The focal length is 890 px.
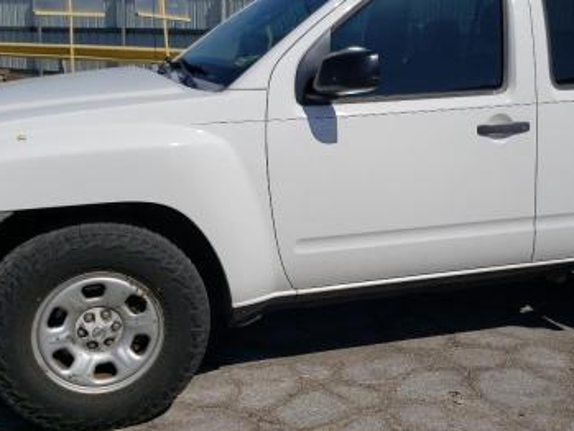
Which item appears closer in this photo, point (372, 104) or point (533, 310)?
point (372, 104)

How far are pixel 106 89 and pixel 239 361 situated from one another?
1424mm

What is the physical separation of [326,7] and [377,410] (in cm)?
169

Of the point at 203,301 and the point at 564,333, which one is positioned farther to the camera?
the point at 564,333

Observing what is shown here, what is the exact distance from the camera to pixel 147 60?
14.4 metres

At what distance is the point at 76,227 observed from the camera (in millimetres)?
3427

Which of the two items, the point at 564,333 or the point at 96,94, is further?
the point at 564,333

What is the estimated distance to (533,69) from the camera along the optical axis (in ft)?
12.6

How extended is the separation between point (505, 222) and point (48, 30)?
2175cm

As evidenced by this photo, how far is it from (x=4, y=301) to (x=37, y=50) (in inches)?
573

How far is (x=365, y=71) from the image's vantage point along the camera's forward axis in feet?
11.3

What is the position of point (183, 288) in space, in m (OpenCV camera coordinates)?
(-0.40, 0.28, 3.51)

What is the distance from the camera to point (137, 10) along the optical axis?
1890 cm

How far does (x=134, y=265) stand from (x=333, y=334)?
149 centimetres

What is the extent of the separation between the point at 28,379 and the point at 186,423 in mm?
637

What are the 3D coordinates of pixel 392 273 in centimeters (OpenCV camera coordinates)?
(46, 25, 383)

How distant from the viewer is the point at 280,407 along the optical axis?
3.76 metres

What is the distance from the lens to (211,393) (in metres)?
3.92

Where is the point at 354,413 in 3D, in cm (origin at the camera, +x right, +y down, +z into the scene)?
(28, 82, 366)

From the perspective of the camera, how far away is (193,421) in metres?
3.65

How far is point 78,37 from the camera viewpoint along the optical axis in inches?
906
